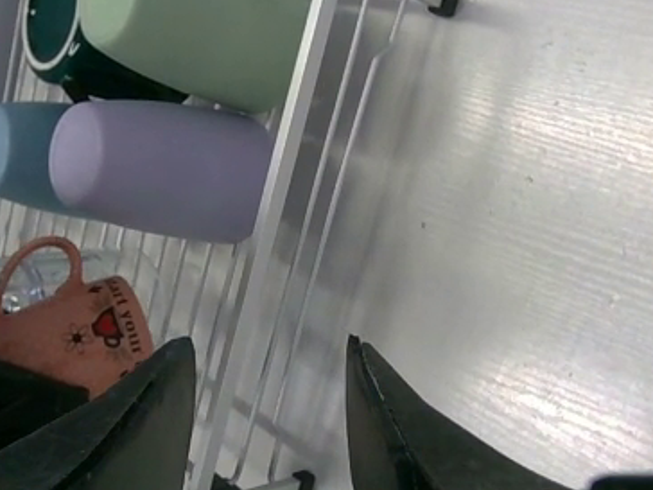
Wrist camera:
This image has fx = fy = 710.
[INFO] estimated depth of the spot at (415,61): 40 centimetres
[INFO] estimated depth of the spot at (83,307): 35 centimetres
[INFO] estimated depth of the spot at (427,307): 39 centimetres
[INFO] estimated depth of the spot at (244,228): 40 centimetres
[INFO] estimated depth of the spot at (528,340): 35 centimetres
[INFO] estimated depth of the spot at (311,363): 44 centimetres
